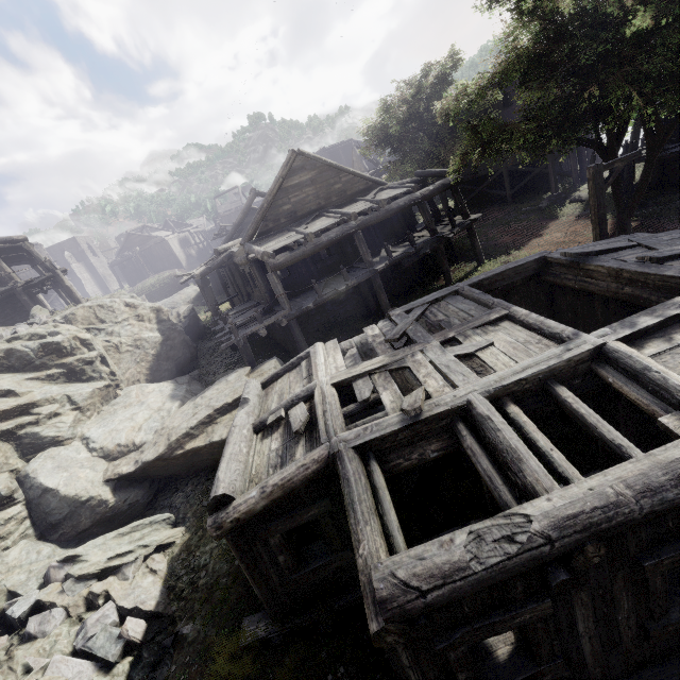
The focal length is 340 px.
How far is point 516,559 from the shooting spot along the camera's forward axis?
132 inches

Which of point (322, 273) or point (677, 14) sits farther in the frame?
point (322, 273)

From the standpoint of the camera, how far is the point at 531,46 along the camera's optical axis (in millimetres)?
11539

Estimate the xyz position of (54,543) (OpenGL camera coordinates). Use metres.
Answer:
(-8.06, -5.75, -9.60)

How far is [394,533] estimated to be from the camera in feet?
14.0

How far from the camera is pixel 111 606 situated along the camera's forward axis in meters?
7.41

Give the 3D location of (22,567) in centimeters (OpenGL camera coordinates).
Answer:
(-807, -580, -865)

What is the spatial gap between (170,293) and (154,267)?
18833mm

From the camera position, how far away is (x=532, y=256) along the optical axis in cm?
967

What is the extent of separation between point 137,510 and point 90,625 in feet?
12.6

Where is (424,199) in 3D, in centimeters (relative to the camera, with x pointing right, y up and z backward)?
(426, 710, -1714)

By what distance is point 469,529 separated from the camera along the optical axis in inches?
143

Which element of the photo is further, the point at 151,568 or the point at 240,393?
the point at 240,393

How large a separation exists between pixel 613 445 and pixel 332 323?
47.3 ft

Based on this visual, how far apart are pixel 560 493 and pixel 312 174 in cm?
1690

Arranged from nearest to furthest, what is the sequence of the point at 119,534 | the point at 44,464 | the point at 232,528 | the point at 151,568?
1. the point at 232,528
2. the point at 151,568
3. the point at 119,534
4. the point at 44,464

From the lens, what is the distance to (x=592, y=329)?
29.2 feet

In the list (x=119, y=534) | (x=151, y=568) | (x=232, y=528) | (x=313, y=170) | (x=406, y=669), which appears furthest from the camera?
(x=313, y=170)

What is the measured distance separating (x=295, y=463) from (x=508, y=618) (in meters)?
3.33

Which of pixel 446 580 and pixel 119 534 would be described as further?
pixel 119 534

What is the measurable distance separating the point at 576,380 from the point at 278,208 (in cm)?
1475

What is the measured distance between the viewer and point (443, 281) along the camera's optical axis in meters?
19.3

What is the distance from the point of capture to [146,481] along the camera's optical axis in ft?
35.9
